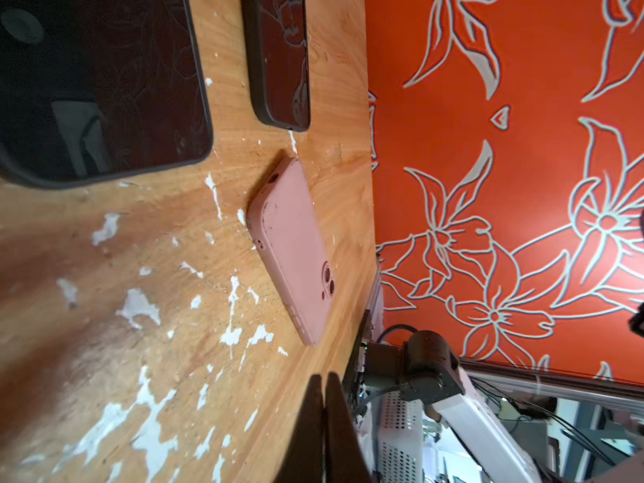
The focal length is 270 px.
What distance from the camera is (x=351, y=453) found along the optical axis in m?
0.06

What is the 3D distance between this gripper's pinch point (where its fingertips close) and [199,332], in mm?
67

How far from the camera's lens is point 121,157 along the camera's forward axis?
0.09m

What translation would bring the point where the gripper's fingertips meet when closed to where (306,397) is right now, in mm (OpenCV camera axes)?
(-3, -4, -13)

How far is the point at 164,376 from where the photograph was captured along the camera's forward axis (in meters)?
0.11

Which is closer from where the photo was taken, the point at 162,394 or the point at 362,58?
the point at 162,394

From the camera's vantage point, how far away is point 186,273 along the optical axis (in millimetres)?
121

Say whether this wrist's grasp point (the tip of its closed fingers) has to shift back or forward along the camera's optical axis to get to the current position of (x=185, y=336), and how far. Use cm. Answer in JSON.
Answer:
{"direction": "forward", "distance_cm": 2.6}

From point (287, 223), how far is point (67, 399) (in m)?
0.14

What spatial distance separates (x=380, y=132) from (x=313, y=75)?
40.1 centimetres

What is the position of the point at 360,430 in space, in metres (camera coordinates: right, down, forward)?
(0.067, 0.306, 0.482)

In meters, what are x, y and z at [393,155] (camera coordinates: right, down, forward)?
(0.167, -0.190, 0.629)

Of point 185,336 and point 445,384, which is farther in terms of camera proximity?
point 445,384

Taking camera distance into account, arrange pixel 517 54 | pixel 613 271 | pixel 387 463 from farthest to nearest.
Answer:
pixel 387 463, pixel 613 271, pixel 517 54

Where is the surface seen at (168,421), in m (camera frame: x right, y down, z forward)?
(-0.064, 0.070, 0.115)

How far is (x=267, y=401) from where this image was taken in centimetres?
19.1

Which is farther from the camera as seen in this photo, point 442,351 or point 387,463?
point 387,463

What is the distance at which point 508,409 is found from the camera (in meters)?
0.70

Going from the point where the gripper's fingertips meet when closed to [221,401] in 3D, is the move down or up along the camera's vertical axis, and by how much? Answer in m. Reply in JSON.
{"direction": "down", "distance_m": 0.031}

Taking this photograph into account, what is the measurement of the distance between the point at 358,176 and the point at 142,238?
387 mm

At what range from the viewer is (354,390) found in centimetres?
40.8

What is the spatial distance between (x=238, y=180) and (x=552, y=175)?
2.126ft

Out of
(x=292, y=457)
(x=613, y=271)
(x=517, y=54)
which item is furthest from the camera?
(x=613, y=271)

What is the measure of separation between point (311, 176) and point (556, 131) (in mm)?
547

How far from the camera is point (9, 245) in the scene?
69 millimetres

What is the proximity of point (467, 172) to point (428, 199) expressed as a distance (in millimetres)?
94

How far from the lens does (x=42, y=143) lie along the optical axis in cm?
6.7
